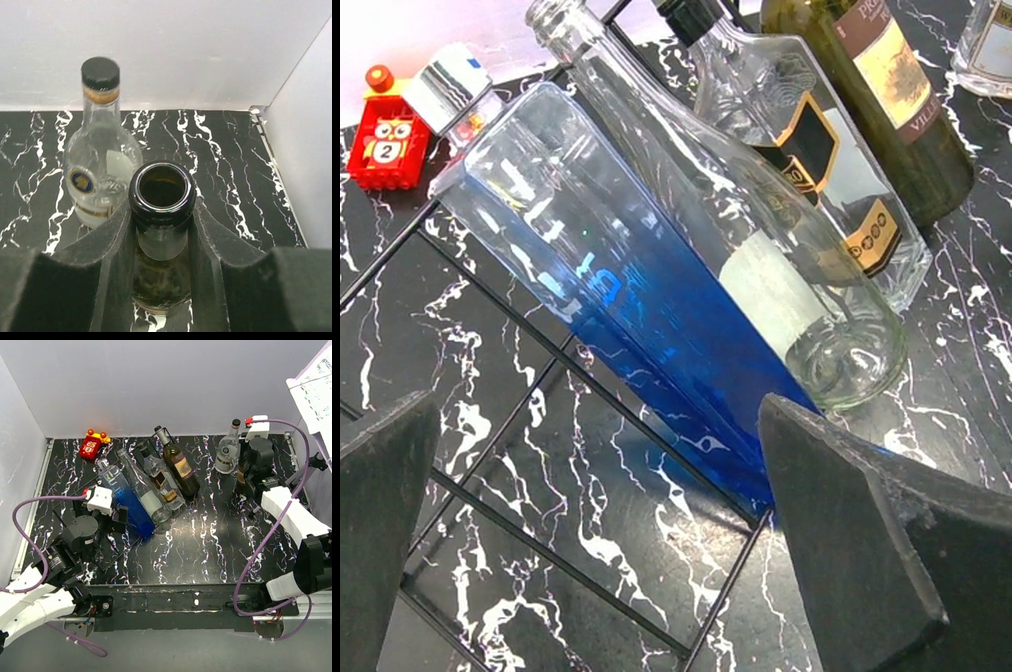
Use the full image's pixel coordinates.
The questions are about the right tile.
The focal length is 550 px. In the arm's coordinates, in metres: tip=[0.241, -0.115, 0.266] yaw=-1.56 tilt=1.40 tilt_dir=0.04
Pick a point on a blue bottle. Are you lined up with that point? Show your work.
Blue bottle: at (630, 294)
Going straight down, the gripper lands at: (652, 553)
Error right in the picture ~ 0.004 m
Error up in the picture ~ 0.088 m
Picture right, in the arm's axes = (cos(yaw), sin(yaw)) = (cos(-1.56), sin(-1.56)) = (0.011, -1.000)
Picture up, in the arm's axes = (-sin(yaw), cos(yaw)) = (1.000, 0.011)
Move = error right * picture right + error up * picture up = 0.004 * (0.011, -1.000) + 0.088 * (1.000, 0.011) = (0.088, -0.003) m
Goal = tip + move = (0.241, -0.115) + (0.088, -0.003) = (0.329, -0.118) m
Length of the move = sqrt(0.088**2 + (-0.003)**2) = 0.088 m
Lined up (within 0.02 m)? 0.088 >= 0.02, so no
